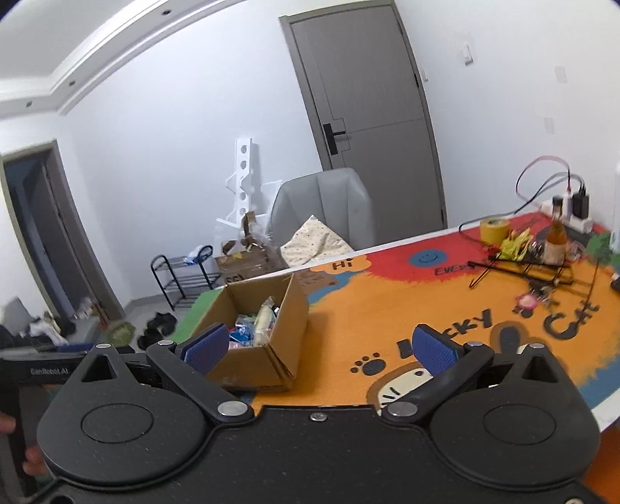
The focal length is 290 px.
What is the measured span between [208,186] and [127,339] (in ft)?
5.152

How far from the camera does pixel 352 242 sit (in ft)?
4.312

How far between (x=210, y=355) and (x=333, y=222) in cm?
125.9

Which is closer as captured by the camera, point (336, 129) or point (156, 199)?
point (336, 129)

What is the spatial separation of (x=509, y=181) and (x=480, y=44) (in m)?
0.644

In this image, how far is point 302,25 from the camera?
5.407 ft

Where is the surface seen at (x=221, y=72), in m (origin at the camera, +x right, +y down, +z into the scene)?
(-0.747, -1.411, 1.813)

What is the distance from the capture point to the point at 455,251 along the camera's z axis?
2.134ft

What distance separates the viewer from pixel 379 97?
6.115 feet

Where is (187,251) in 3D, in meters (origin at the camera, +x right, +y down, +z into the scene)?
(-1.177, -0.040, 2.416)

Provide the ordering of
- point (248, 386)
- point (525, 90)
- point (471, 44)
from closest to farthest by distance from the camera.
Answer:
point (248, 386) → point (525, 90) → point (471, 44)

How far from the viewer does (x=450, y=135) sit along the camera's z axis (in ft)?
5.345

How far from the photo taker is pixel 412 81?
1.790m

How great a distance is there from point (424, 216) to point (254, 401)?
212.0 cm

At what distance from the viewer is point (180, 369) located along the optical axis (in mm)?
71

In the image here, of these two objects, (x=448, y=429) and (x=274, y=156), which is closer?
(x=448, y=429)

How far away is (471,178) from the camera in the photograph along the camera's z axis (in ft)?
4.951
